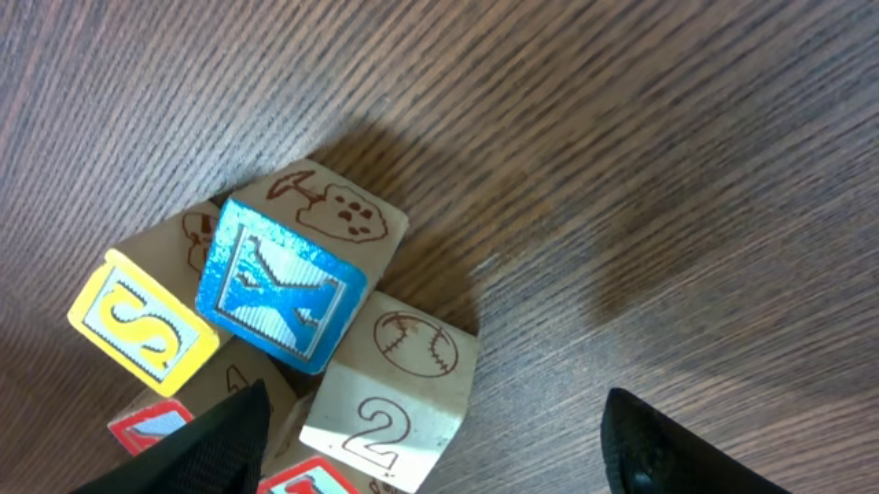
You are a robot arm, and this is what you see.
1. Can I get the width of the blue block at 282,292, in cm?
2.9 cm
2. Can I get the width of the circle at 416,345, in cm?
2.0 cm
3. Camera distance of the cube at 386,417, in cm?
9.4 cm
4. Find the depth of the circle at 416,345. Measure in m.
0.102 m
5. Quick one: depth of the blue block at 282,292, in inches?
3.3 in
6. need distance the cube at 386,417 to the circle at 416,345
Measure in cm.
1.7 cm
